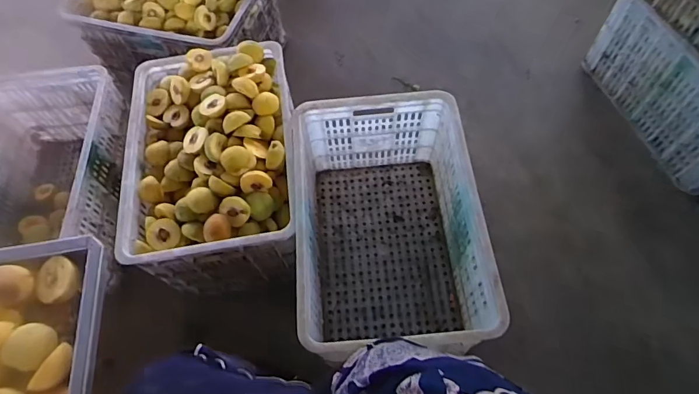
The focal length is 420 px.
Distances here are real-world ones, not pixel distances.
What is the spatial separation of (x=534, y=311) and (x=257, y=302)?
0.631 meters

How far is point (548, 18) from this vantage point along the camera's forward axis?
126.0cm

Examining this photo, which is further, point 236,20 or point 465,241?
point 236,20

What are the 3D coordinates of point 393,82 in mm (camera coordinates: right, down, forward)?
(131, -339, 1259)

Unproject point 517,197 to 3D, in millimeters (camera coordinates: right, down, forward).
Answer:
(423, 2, 1063)

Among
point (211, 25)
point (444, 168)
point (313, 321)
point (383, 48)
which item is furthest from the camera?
point (383, 48)

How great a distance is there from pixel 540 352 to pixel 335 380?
720 mm

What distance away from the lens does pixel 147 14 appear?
111.2cm

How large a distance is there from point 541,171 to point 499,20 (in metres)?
0.541

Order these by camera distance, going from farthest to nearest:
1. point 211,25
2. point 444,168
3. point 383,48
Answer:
point 383,48, point 211,25, point 444,168

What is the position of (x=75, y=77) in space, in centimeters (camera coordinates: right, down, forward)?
(-66.7, -29.1, 103.1)

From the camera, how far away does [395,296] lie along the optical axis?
0.988 metres

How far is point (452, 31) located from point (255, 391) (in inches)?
48.67

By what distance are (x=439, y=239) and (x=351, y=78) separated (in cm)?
55.5

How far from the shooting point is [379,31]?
58.21 inches

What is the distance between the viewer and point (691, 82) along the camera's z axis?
90.5 cm

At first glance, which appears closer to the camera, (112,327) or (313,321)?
(313,321)

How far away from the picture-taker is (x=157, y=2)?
110.6cm

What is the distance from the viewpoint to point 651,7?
957 millimetres

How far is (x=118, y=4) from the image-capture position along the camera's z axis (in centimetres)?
113.0

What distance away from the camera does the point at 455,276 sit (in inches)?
38.04

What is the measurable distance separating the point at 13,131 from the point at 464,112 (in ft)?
4.053

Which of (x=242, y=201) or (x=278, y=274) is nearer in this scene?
(x=242, y=201)
